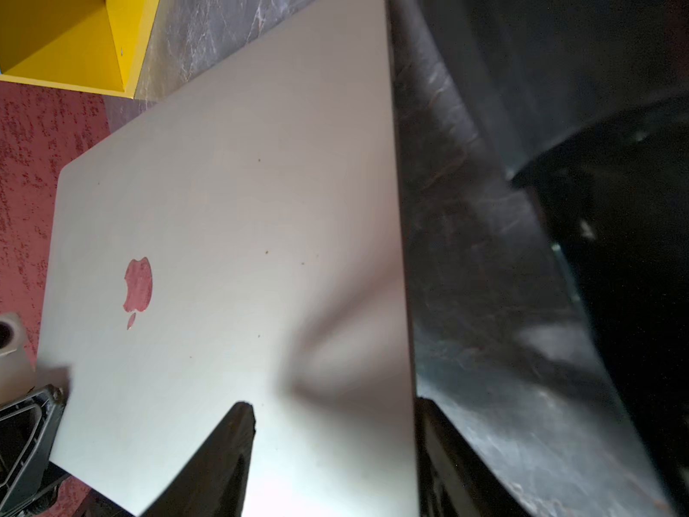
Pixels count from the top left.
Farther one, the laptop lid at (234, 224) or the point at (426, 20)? The farther one is the laptop lid at (234, 224).
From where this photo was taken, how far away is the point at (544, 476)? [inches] The depth is 4.2 in.
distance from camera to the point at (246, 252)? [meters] Roughly 0.120 m.
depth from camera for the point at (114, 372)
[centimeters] It's roughly 16.7 cm from the lens.
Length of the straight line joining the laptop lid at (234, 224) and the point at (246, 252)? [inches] Somewhere around 0.6 in.
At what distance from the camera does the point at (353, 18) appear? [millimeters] About 106 mm.
